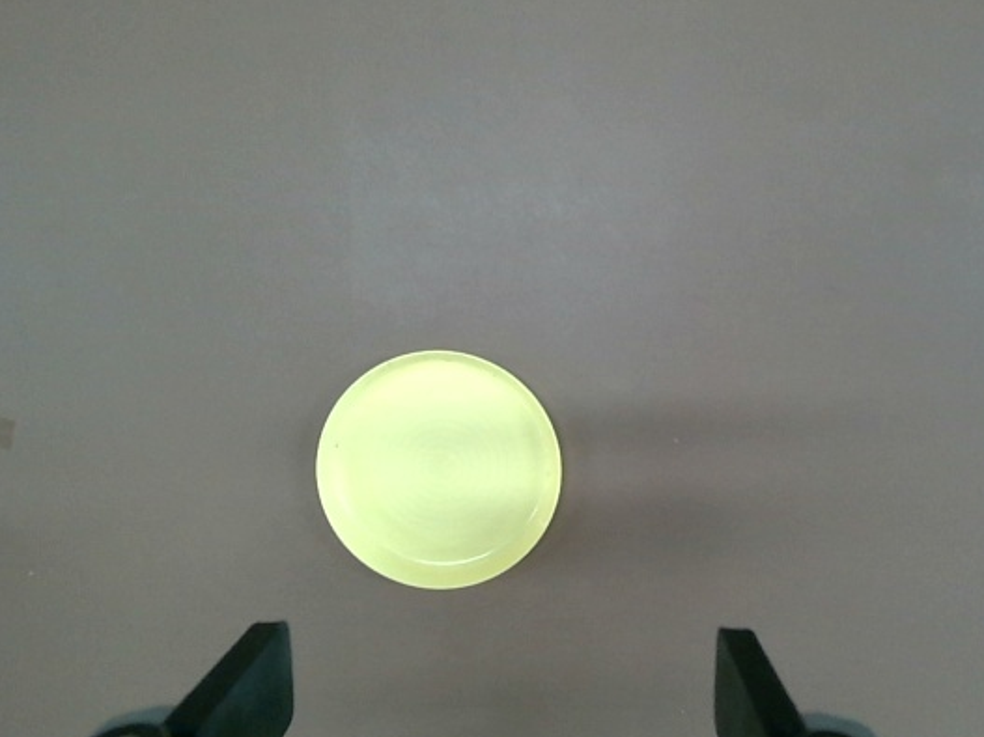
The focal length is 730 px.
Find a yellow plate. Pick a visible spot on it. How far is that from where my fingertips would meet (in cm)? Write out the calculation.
Where the fingertips would meet: at (509, 642), depth ≈ 16.4 cm
Yellow plate: at (437, 456), depth ≈ 56.2 cm
Ahead = object depth - fingertip depth = 56.2 - 16.4 = 39.8 cm
Right of the fingertips ≈ -8.2 cm
Down from the fingertips ≈ 0.0 cm
Distance = √(ahead² + right² + down²) = √(39.8² + (-8.2)² + 0.0²) = 40.6 cm
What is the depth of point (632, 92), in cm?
53.7
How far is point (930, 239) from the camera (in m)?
0.56
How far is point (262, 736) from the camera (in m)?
0.14
